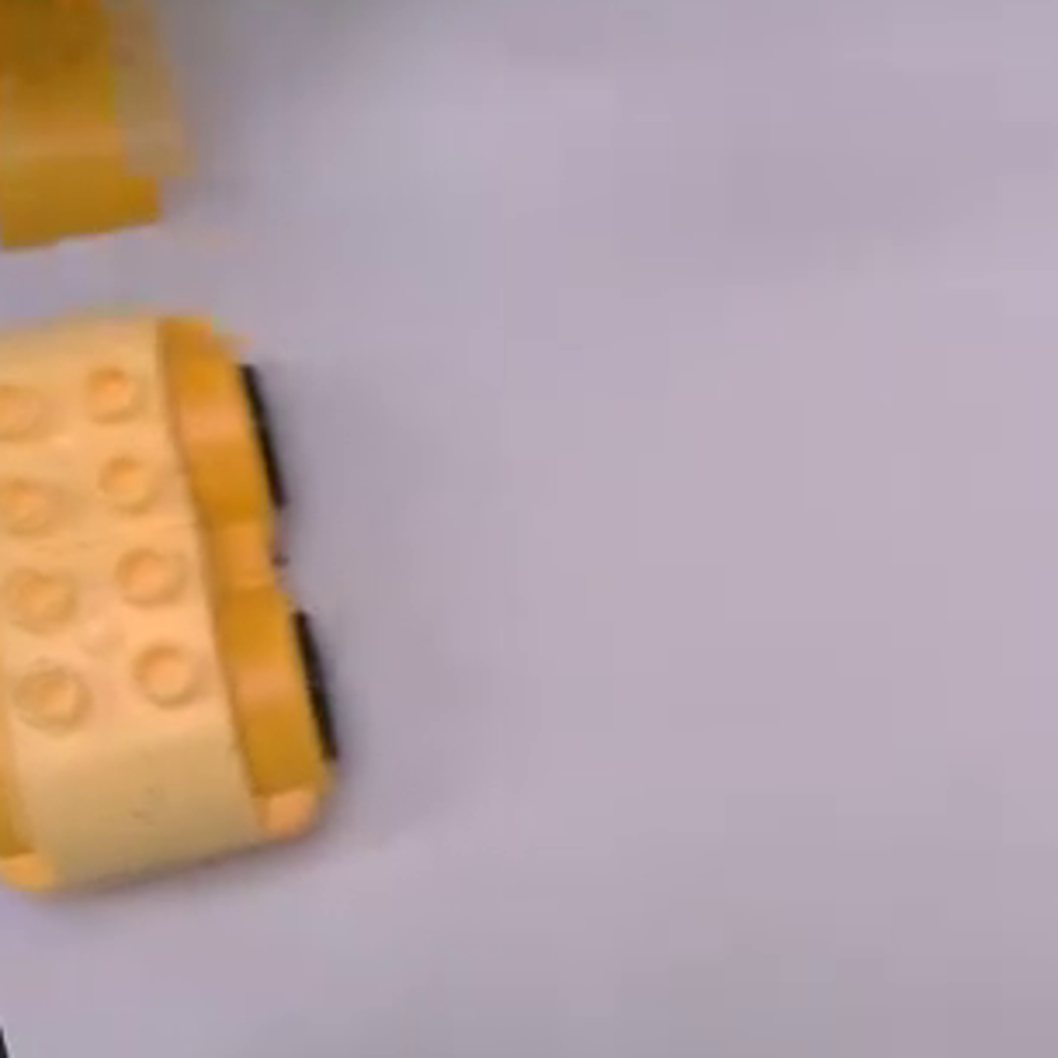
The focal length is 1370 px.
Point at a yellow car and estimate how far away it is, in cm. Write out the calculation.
Pixel: (126, 705)
Endpoints: (47, 327), (156, 868)
Apparent size = sqrt((156 - 47)^2 + (868 - 327)^2) = 552 px
Physical size: about 8.9 cm
Depth = focal length * physical size / apparent size = 1370 * 8.9 / 552 = 22.1 cm
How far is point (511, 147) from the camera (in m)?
0.289
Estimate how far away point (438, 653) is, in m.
0.252
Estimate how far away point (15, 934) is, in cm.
22.5
